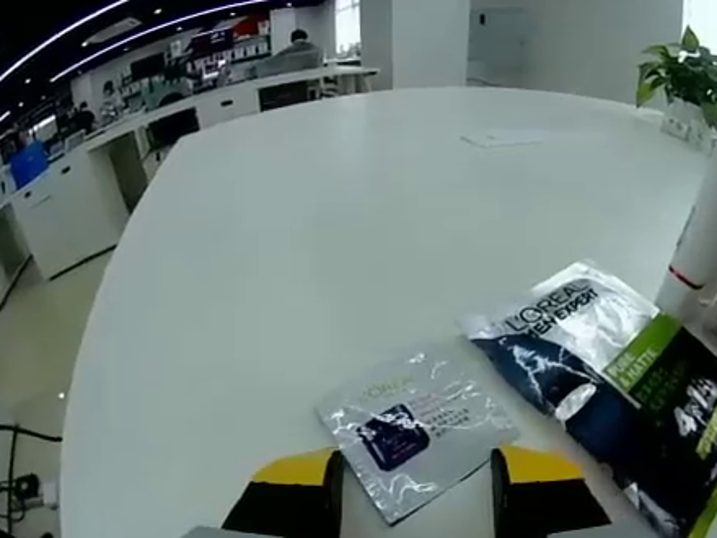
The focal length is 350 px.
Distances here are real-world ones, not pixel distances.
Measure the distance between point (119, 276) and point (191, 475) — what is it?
0.676 feet

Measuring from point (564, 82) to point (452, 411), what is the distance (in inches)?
113.32

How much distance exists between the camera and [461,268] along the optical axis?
0.202m

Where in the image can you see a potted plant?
(686,80)

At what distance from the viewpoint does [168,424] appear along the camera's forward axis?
134 mm

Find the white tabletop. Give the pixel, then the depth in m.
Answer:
[364,240], 0.238 m

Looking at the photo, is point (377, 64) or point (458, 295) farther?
point (377, 64)

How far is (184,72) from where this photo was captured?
3621 millimetres

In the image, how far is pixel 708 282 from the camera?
0.379 feet

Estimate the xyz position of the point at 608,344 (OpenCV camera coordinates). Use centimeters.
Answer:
(12.2, 3.6, 13.4)

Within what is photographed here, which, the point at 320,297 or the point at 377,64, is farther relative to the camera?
the point at 377,64

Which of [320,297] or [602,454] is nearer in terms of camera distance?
[602,454]

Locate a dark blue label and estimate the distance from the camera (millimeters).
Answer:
(419, 432), 122 millimeters

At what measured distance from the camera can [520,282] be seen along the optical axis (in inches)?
7.28

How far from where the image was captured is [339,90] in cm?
248.2

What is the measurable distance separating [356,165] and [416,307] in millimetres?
231

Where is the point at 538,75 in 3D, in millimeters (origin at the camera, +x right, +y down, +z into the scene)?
(1401, -1641, 2233)

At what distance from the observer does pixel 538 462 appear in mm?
78

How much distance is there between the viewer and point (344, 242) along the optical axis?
23.8 centimetres

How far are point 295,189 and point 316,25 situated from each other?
5083 millimetres
